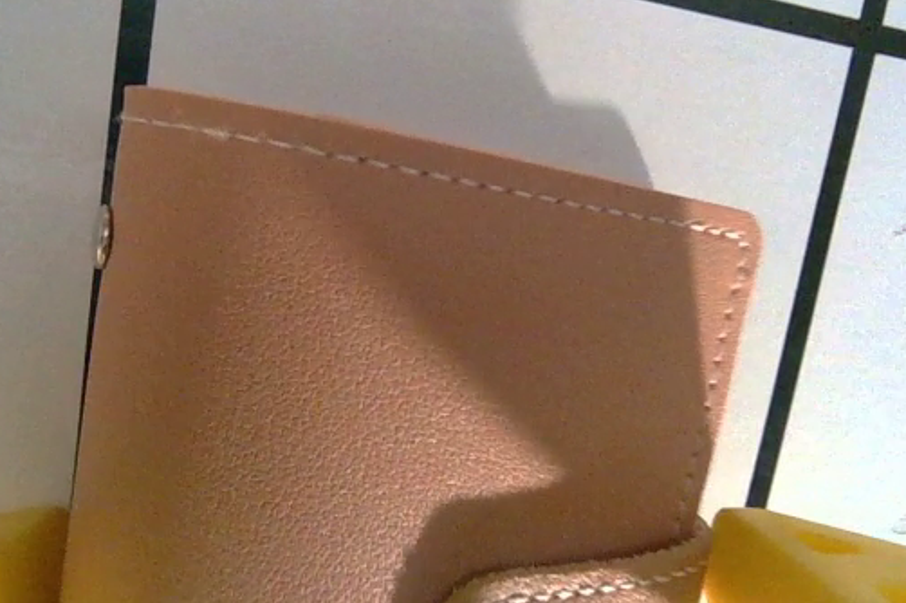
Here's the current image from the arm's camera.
1. Estimate how far the pale-stitched tan-brown leather card holder at column 381, row 441 sits to the left or right of the gripper tips. Give it in centimeters.
0.1 centimeters to the left, approximately.
2. Teleop check: in the wrist view, should I jog up or down to line up with the pale-stitched tan-brown leather card holder at column 381, row 441, and how far? Give it in centimeters.
It's 2.7 centimeters up.
3. Let me know the depth of the pale-stitched tan-brown leather card holder at column 381, row 441. Give it in centimeters.
I'd say 7.1 centimeters.
